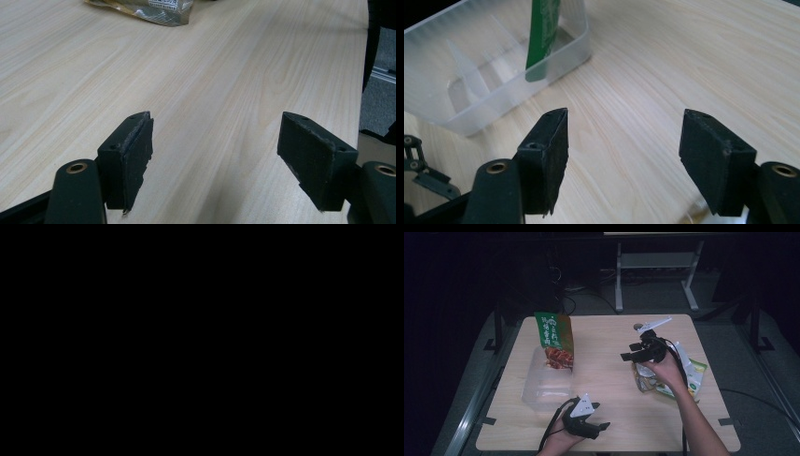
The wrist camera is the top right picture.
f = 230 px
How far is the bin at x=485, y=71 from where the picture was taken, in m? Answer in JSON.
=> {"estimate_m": 0.367}
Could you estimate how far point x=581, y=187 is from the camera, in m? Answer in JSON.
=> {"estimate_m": 0.242}
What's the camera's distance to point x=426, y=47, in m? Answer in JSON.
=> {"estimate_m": 0.316}
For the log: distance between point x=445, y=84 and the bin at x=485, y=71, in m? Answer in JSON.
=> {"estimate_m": 0.061}
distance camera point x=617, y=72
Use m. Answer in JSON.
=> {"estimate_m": 0.317}
